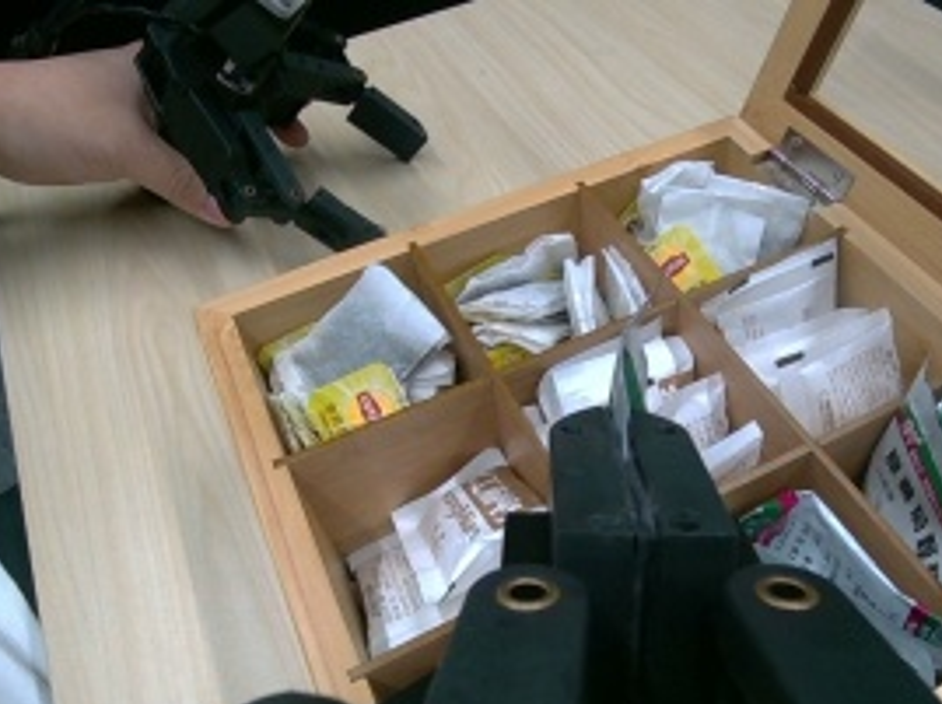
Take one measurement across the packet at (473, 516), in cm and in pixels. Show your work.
Real span ≈ 4.4 cm
Edges: (411, 559), (521, 484)
Span in pixels = √((521 − 411)² + (559 − 484)²) = 133 px
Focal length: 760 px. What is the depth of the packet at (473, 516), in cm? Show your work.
Distance from the camera = focal length × real span / span in pixels = 760 × 4.4 / 133 = 25.1 cm
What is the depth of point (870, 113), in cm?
28.4
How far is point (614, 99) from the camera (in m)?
0.463
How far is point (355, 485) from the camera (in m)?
0.247
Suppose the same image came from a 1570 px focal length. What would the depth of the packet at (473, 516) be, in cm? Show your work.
Distance from the camera = focal length × real span / span in pixels = 1570 × 4.4 / 133 = 51.9 cm
